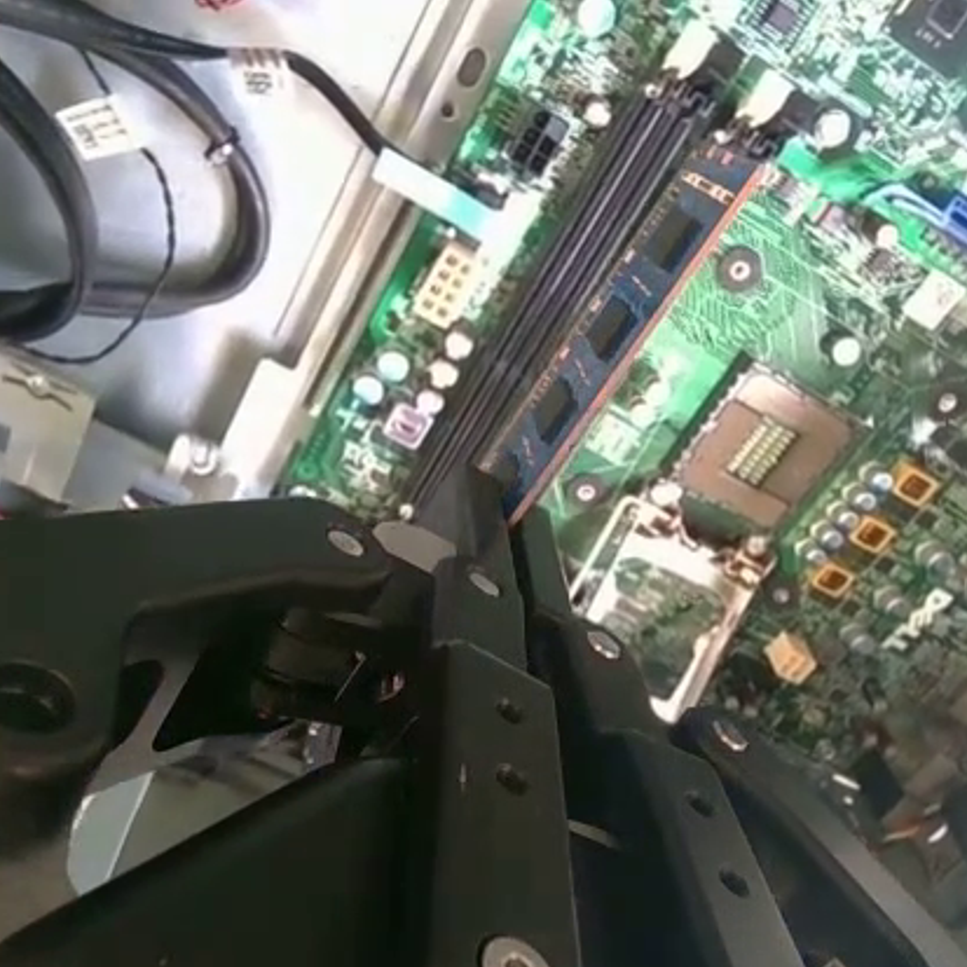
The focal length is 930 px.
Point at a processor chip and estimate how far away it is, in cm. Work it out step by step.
Position in the image: (771, 439)
Opposite edges: (727, 510), (805, 393)
Apparent span = sqrt((805 - 727)**2 + (510 - 393)**2) = 141 px
Real span ~ 4.0 cm
Depth = focal length * real span / apparent span = 930 * 4.0 / 141 = 26.4 cm
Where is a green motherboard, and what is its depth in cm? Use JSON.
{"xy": [834, 504], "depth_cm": 27.8}
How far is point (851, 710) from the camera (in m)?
0.32
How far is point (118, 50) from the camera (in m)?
0.21
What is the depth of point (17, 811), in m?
0.07
